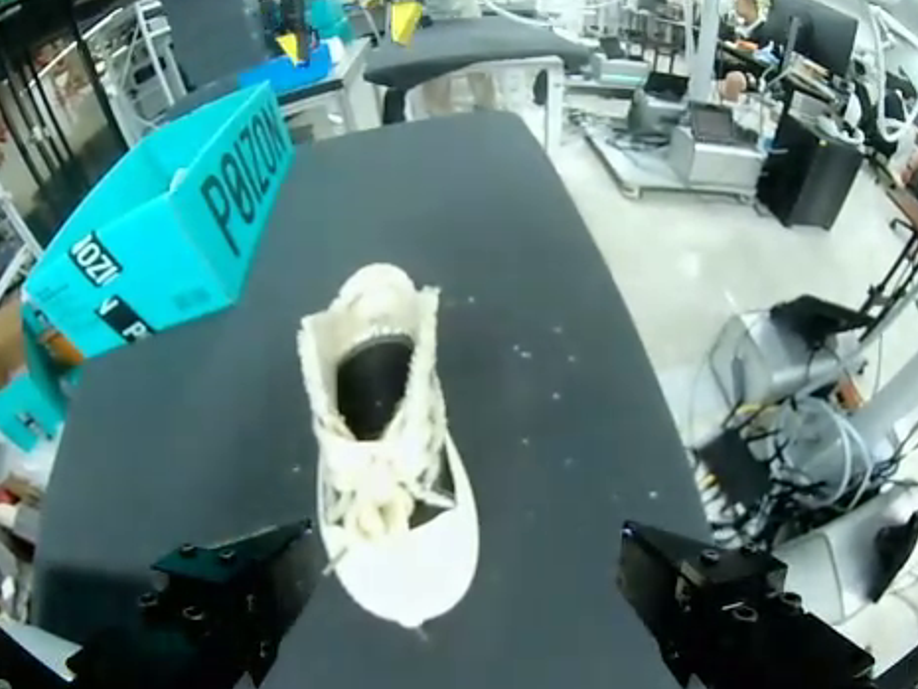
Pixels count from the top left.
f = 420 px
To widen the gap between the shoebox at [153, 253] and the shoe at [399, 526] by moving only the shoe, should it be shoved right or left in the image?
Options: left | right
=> right
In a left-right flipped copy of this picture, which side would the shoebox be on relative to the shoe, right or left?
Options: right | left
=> right
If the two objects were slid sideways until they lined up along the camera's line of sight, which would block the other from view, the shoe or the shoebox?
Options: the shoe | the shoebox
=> the shoe
